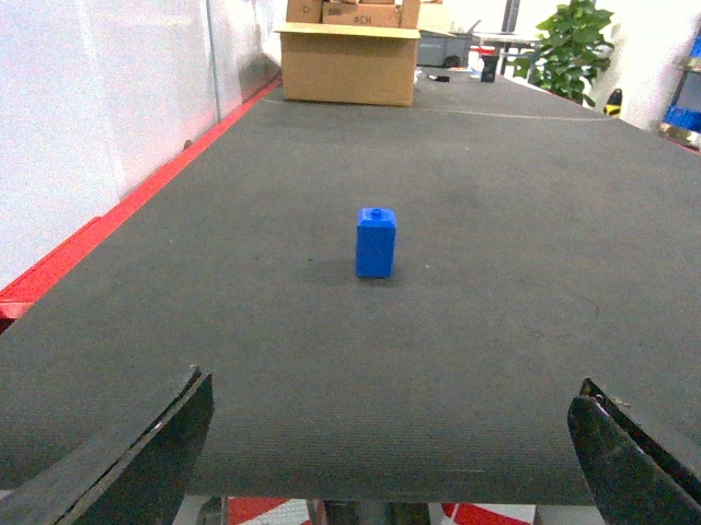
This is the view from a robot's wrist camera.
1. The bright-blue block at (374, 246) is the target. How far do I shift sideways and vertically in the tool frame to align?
right 0.012 metres / down 0.172 metres
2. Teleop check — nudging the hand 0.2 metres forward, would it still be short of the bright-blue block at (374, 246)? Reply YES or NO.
YES
